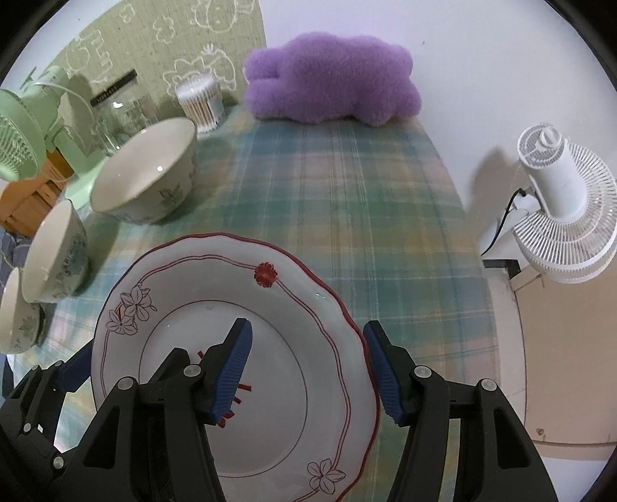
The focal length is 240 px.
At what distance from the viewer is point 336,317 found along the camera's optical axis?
103 mm

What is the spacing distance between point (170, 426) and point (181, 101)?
343 millimetres

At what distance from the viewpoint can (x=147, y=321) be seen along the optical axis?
0.13m

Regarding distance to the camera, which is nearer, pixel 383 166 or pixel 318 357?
pixel 318 357

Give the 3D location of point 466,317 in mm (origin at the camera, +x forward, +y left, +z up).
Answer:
(154, -126, -42)

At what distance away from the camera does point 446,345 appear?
14.7 cm

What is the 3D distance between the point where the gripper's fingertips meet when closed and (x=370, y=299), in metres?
0.06

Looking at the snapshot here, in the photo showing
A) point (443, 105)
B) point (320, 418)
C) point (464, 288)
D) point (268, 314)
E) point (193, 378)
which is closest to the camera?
point (193, 378)

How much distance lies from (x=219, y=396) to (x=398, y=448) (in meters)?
0.13

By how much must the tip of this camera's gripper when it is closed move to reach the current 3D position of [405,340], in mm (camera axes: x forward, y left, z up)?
(23, -69, -18)

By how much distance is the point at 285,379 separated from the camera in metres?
0.12

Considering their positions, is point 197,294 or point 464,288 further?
point 464,288

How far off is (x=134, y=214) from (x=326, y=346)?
178 mm

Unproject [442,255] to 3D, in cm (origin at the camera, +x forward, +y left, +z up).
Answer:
(17.7, -11.5, 0.8)

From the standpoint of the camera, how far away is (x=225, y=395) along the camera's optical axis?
7.3 centimetres

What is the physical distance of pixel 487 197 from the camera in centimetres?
48.3

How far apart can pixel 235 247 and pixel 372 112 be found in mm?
242

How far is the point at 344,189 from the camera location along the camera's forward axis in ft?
0.70

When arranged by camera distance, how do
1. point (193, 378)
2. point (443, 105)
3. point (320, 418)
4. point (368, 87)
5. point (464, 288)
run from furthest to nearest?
point (443, 105)
point (368, 87)
point (464, 288)
point (320, 418)
point (193, 378)

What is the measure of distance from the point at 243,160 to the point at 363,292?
191 mm

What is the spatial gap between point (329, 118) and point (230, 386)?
298 mm

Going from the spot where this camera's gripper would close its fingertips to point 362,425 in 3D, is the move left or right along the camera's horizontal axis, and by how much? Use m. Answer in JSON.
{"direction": "right", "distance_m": 0.022}

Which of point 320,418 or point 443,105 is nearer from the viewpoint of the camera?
point 320,418

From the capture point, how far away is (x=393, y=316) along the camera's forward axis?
6.32 inches

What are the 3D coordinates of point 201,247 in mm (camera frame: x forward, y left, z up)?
(127, 61, 10)

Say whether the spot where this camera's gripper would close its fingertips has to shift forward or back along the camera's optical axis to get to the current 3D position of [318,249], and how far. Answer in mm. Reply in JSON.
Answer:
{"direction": "forward", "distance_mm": 58}

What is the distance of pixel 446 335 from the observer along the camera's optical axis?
15.0 centimetres
